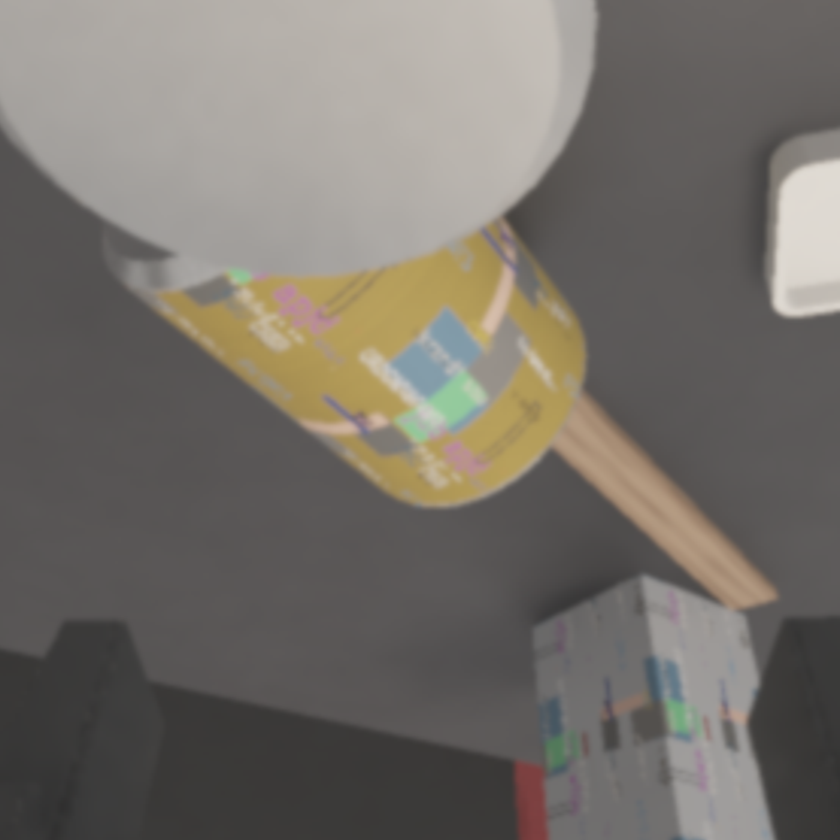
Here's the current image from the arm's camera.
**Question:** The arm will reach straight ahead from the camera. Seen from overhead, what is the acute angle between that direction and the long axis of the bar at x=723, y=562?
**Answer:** 35°

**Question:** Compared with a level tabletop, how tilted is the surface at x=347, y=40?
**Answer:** 0°

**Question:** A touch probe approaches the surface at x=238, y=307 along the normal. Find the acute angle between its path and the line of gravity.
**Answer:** 4°

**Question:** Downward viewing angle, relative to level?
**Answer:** 35°

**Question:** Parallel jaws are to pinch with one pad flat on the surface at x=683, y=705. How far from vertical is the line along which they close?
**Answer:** 90°

